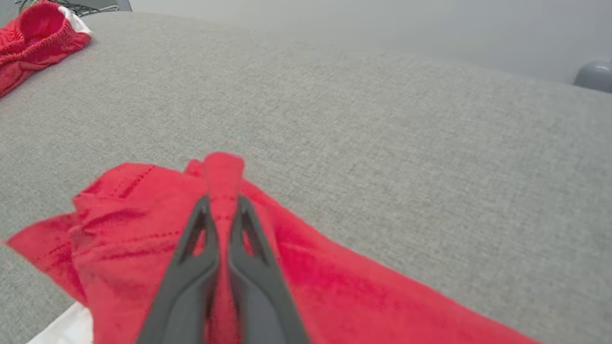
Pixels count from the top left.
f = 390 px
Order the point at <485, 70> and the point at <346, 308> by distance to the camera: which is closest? The point at <346, 308>
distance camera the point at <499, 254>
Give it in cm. 16.8 cm
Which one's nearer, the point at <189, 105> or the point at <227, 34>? The point at <189, 105>
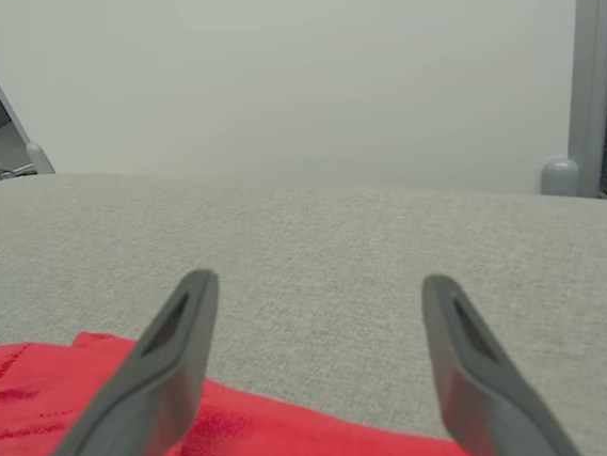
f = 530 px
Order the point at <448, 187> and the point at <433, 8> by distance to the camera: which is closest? The point at <433, 8>
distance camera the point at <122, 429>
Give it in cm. 7.0 cm
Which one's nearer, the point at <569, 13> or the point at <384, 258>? The point at <384, 258>
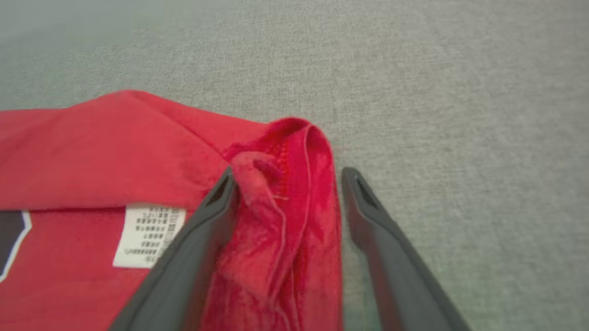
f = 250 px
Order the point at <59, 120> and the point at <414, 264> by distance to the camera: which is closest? The point at <414, 264>
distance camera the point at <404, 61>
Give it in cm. 13.3 cm
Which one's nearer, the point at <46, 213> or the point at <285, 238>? The point at <285, 238>
